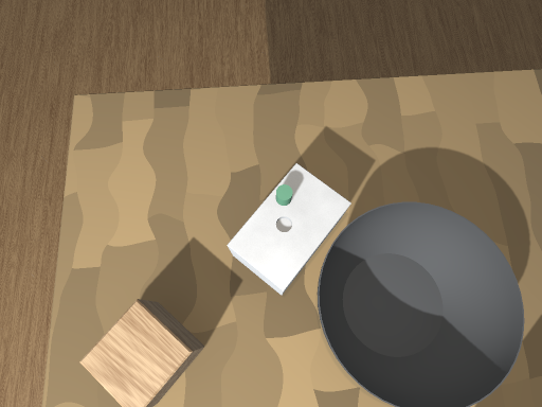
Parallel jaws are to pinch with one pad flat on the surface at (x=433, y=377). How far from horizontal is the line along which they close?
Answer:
30 deg.
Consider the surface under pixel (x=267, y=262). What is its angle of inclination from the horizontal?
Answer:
0 deg.
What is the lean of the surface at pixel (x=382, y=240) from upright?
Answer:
36 deg.
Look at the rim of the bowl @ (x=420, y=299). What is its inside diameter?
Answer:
6 inches.
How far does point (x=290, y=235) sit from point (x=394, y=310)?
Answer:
5 inches.
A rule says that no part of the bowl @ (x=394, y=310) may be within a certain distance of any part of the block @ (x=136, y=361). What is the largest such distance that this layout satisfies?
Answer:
4 inches.
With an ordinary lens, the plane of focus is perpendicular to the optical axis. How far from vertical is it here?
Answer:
73 deg.
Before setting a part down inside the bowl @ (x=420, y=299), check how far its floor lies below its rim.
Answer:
3 inches.
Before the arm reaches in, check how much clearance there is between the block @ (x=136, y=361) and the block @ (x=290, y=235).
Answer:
3 inches.
